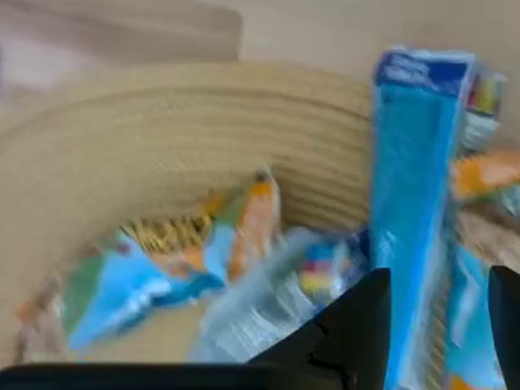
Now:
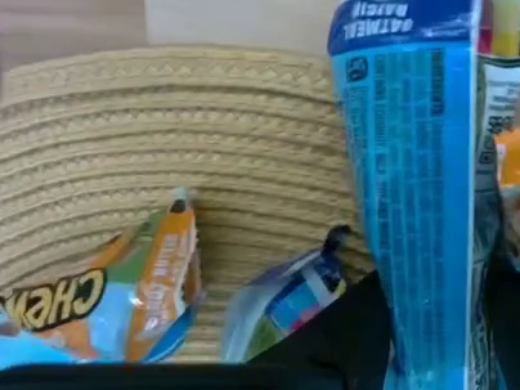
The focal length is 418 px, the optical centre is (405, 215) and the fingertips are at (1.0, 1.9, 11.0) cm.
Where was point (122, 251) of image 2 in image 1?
[223, 203]
